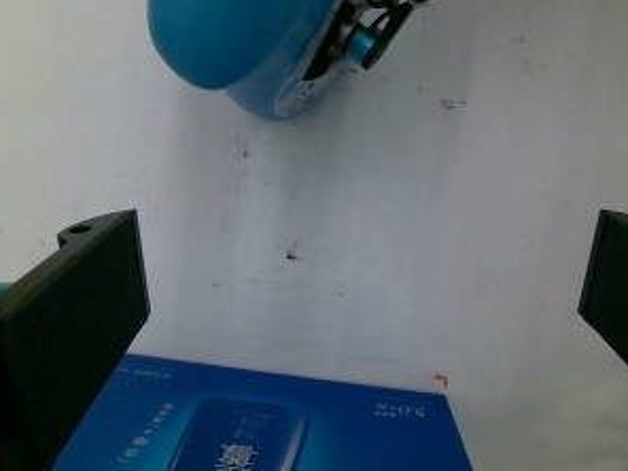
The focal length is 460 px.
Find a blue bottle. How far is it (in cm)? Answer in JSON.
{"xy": [238, 13], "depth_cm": 14.9}
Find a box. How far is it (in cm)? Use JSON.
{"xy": [183, 416], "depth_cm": 26.3}
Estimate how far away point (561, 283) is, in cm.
30.8
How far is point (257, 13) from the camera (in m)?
0.151
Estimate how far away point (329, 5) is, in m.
0.177
